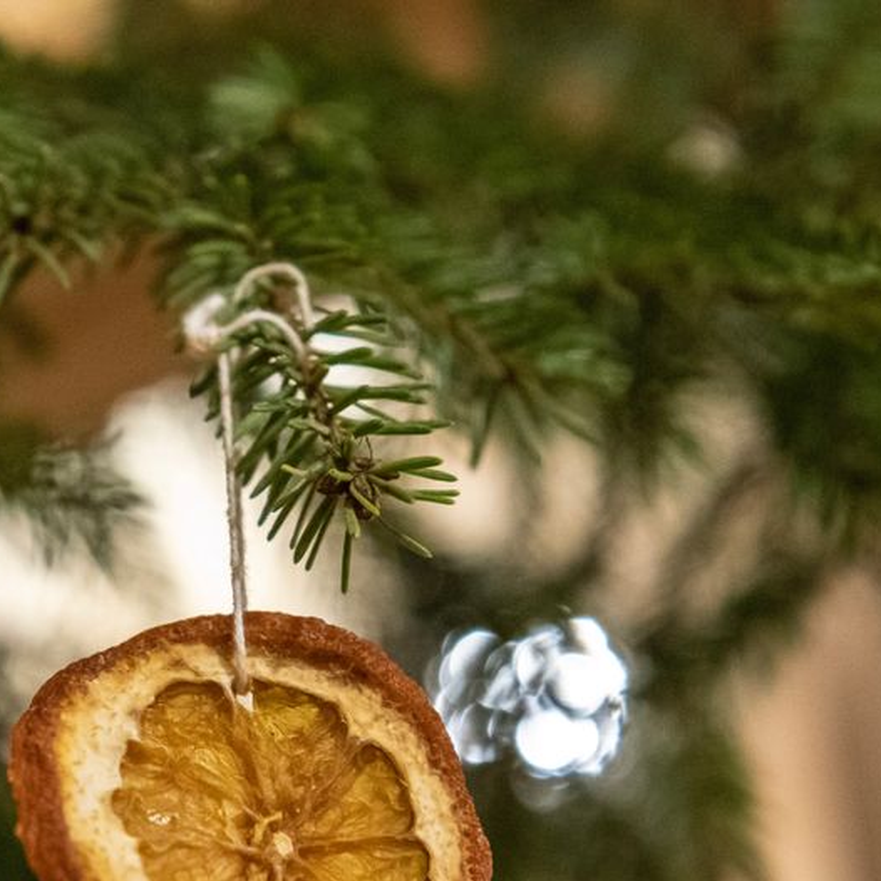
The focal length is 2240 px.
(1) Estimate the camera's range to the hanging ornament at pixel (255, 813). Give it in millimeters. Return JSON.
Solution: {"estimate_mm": 273}
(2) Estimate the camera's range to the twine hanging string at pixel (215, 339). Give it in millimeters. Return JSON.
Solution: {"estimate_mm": 286}
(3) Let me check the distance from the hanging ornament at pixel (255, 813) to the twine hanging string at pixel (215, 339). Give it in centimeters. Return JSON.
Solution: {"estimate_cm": 6.1}
